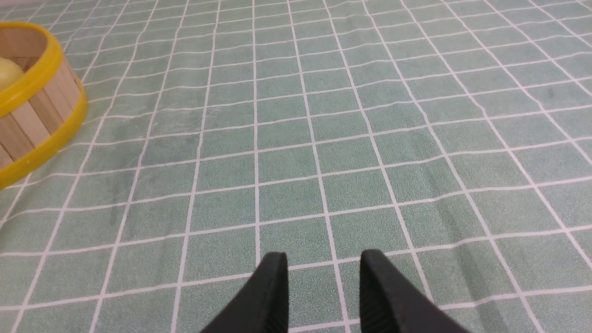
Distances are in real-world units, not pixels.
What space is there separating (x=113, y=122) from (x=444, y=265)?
0.325 meters

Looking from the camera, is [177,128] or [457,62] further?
[457,62]

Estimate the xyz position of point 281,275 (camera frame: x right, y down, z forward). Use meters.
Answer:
(-0.006, 0.024, 0.101)

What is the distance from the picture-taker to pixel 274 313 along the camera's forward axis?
0.090 meters

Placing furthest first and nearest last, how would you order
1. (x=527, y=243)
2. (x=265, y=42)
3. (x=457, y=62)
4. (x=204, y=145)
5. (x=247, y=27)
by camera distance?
(x=247, y=27) > (x=265, y=42) > (x=457, y=62) > (x=204, y=145) > (x=527, y=243)

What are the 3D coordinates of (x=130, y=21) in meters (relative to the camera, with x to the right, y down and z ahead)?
(-0.248, -0.218, 0.599)

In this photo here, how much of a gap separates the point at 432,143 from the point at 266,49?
244 millimetres

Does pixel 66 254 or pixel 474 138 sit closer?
pixel 66 254

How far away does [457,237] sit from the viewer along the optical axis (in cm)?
26.4

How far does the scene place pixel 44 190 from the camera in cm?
33.9

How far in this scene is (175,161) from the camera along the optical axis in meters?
0.350

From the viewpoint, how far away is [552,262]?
0.799 feet

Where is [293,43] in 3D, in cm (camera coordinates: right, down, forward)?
(-1.3, -15.3, 49.3)

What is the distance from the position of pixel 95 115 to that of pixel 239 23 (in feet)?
0.753

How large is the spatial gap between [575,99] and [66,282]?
0.412 m

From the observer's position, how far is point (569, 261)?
0.242m

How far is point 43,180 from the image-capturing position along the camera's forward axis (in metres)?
0.349

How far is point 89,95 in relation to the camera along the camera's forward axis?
44.7 cm

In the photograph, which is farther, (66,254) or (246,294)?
(66,254)

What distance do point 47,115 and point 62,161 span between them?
0.042 metres

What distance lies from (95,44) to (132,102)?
18.1 centimetres

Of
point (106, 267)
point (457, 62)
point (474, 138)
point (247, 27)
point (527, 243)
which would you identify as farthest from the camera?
point (247, 27)

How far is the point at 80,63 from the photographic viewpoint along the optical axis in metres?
0.510
